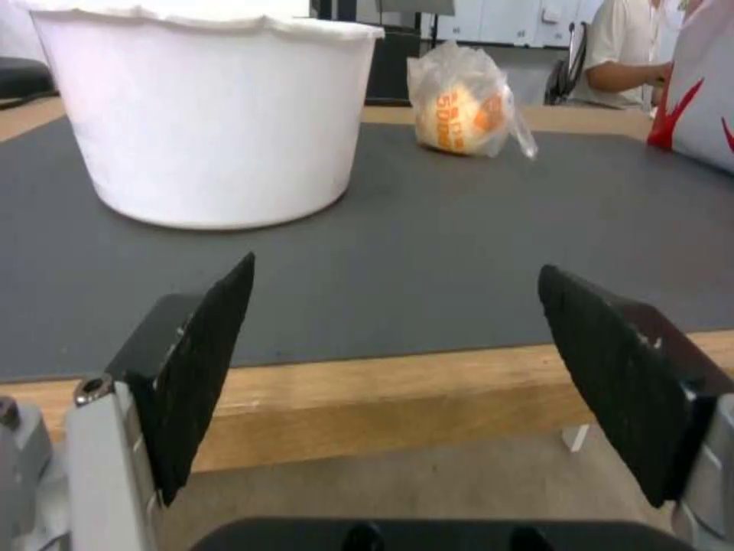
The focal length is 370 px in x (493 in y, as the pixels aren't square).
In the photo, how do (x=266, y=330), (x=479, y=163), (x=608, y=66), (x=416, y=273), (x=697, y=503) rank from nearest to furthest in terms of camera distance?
(x=697, y=503) → (x=266, y=330) → (x=416, y=273) → (x=479, y=163) → (x=608, y=66)

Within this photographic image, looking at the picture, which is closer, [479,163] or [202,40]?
[202,40]

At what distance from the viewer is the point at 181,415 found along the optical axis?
3.42 inches

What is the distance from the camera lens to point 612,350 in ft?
0.305

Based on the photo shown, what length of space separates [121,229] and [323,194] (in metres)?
0.132

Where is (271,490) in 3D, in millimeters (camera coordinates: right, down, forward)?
(-267, 439, 1007)

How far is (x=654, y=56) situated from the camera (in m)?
1.826

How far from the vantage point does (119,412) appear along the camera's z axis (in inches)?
2.85

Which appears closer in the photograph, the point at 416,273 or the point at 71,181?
the point at 416,273

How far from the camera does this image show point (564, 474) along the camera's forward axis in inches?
44.32

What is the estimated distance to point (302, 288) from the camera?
0.662ft

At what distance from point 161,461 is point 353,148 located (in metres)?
0.237

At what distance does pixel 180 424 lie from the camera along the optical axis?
0.284 ft

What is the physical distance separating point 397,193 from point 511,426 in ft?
0.620

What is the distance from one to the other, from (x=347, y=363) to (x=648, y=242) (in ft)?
0.858

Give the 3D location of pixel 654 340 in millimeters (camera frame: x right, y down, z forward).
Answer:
(65, 11, 84)

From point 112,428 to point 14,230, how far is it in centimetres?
23.0

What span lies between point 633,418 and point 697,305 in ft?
0.628

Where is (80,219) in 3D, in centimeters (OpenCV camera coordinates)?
(-19.0, -2.8, 24.1)

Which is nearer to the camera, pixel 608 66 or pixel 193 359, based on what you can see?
pixel 193 359

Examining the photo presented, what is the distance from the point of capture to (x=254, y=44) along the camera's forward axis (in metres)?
0.194

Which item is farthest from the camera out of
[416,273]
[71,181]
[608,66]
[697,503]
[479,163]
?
[608,66]

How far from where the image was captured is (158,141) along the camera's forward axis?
8.21 inches
